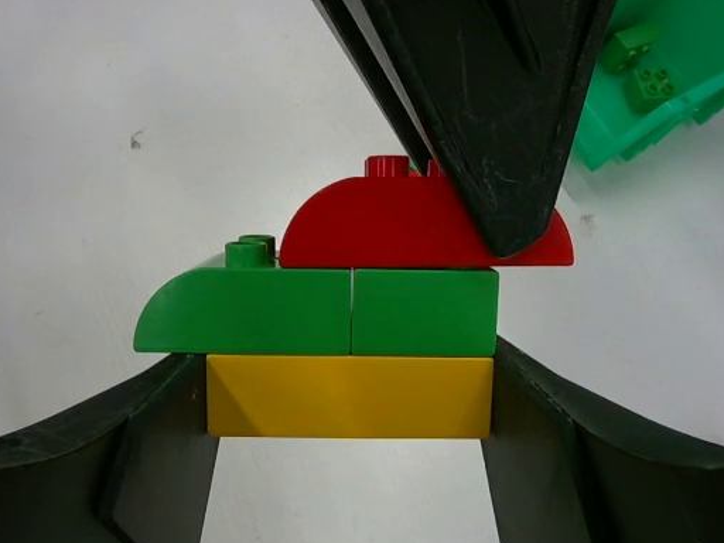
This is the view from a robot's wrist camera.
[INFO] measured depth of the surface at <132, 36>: 0.46 meters
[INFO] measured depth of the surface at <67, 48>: 0.45 meters
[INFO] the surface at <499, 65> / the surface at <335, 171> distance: 0.33 meters
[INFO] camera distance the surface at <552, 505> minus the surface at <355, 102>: -0.37 meters
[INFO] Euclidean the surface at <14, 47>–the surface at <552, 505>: 0.52 meters
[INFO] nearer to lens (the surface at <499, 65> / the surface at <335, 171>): The surface at <499, 65>
